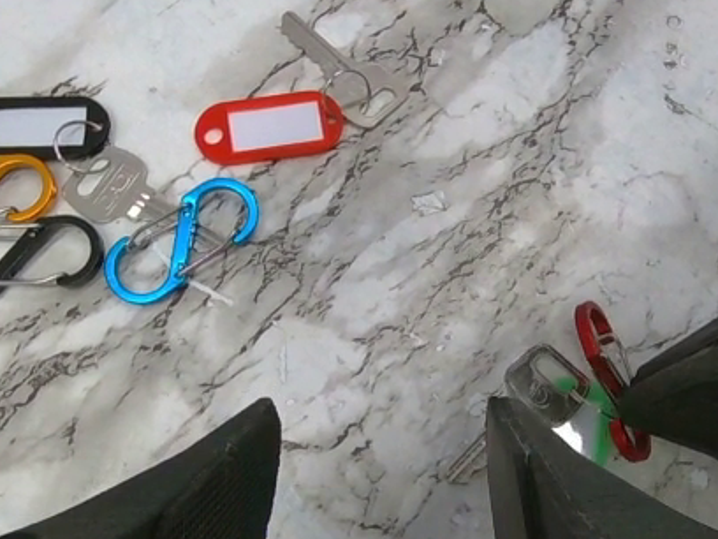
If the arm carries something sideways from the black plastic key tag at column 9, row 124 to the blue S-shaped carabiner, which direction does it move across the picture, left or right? right
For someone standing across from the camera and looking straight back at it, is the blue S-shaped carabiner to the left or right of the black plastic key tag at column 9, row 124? left
